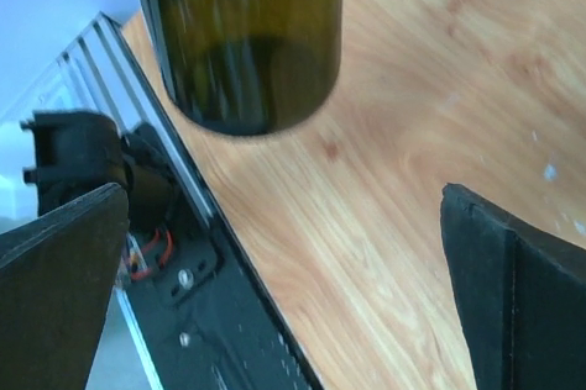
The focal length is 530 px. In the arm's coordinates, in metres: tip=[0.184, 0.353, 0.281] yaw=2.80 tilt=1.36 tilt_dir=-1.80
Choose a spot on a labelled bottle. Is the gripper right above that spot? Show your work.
Labelled bottle: at (245, 24)
Going straight down, the gripper lands at: (476, 314)
Offset right in the image ≈ -0.006 m
Offset up in the image ≈ 0.053 m
Image right, in the arm's axes = (cos(yaw), sin(yaw)) = (cos(2.80), sin(2.80)) = (-0.942, 0.335)
Image up, in the arm's axes = (-sin(yaw), cos(yaw)) = (-0.335, -0.942)
Move = offset right · image right + offset up · image up = -0.006 · (-0.942, 0.335) + 0.053 · (-0.335, -0.942) = (-0.012, -0.052) m
Target = tip + move = (0.184, 0.353) + (-0.012, -0.052) = (0.172, 0.301) m
Length of the move = √((-0.012)² + (-0.052)²) = 0.053 m
Lined up (within 0.02 m)? 0.053 ≥ 0.02, so no
